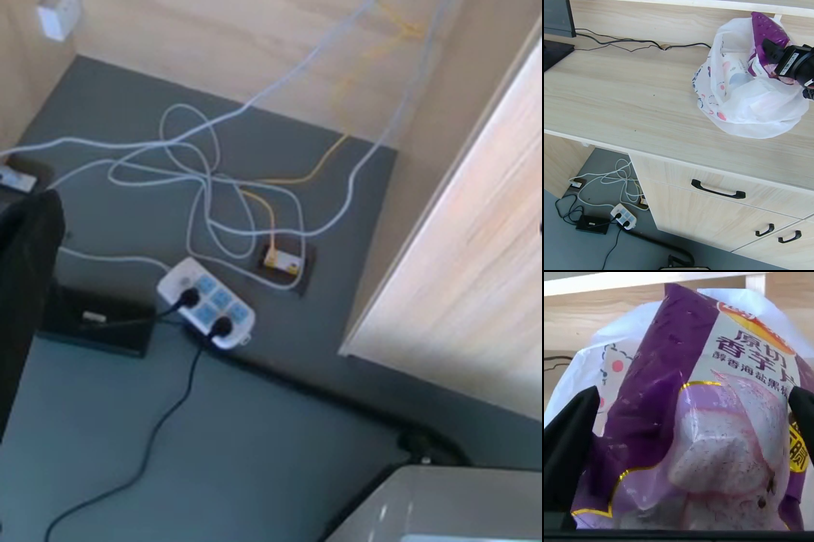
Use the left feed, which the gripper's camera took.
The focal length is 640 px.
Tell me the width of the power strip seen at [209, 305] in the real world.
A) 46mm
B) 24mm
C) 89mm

C

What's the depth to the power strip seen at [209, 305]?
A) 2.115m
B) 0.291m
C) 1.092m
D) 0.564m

C

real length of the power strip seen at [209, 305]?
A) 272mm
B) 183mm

B

